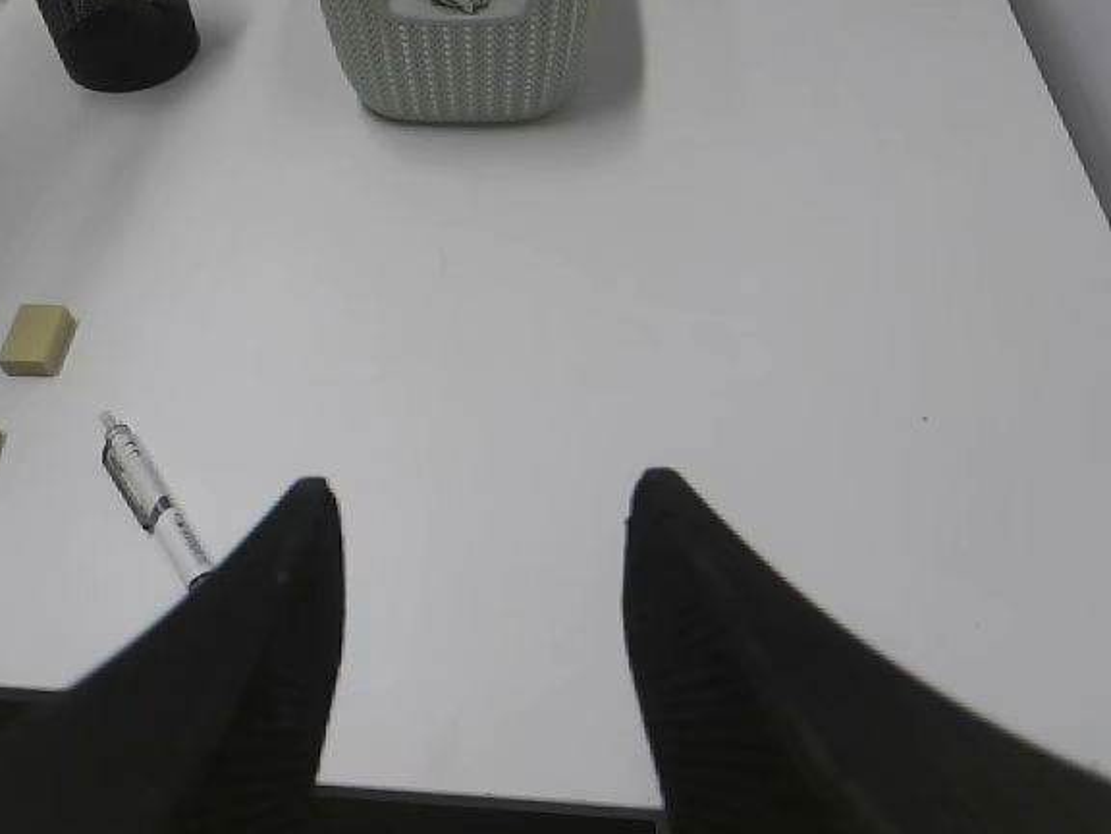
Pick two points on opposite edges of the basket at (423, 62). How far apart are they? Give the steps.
True span ≈ 13.1 cm
Edge pixels: (328, 23), (589, 23)
Span in pixels = 589 − 328 = 261 px
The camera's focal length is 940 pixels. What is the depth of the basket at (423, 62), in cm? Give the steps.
Depth = focal length × true span ÷ span in pixels = 940 × 13.1 ÷ 261 = 47.2 cm
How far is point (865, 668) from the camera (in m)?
0.077
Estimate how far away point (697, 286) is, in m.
0.446
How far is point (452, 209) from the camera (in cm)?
47.9
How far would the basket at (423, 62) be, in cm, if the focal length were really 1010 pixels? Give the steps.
Depth = focal length × true span ÷ span in pixels = 1010 × 13.1 ÷ 261 = 50.7 cm
